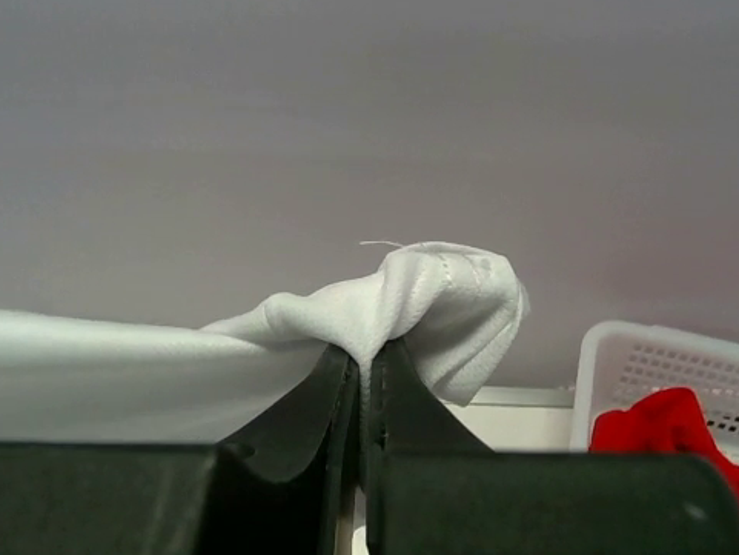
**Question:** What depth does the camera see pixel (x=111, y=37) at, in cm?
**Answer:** That's 37.9 cm.

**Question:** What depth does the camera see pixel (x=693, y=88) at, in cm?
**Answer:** That's 37.7 cm.

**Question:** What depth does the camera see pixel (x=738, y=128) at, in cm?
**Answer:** That's 39.7 cm.

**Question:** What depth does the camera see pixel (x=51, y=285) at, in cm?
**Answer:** That's 56.2 cm.

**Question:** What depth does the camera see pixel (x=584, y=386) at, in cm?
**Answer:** That's 50.4 cm.

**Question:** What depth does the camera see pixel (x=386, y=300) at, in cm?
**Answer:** That's 13.4 cm.

